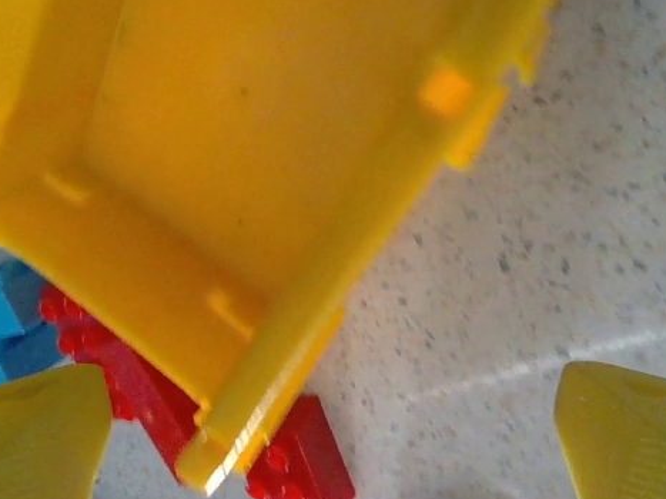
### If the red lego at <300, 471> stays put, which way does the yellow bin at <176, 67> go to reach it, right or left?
right

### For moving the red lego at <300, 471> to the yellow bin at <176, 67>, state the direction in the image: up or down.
up

